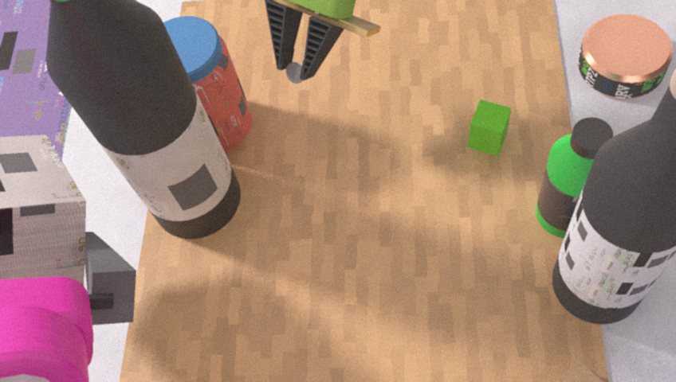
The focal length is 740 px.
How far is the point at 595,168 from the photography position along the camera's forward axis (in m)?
0.485

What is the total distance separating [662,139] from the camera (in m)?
0.423

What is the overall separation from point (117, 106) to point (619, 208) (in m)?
0.343

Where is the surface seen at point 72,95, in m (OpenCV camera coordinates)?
(-0.183, -0.066, 0.512)

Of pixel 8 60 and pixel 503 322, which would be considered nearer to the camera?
pixel 503 322

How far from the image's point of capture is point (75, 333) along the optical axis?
42.5 centimetres

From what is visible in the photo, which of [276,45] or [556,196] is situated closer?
[556,196]

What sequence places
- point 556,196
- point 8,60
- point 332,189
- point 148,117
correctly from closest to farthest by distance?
point 148,117 → point 556,196 → point 332,189 → point 8,60

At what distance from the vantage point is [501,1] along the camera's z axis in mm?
805

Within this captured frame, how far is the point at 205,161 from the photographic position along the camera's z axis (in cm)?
62.5

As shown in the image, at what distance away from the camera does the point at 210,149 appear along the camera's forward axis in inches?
24.72

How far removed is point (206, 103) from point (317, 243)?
0.165 meters

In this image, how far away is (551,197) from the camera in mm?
624

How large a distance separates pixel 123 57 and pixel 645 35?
1.649 feet

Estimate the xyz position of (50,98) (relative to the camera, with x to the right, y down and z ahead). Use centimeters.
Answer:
(-63.8, -20.6, 164.5)

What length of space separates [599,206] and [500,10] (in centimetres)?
37.6

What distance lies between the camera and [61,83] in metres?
0.510
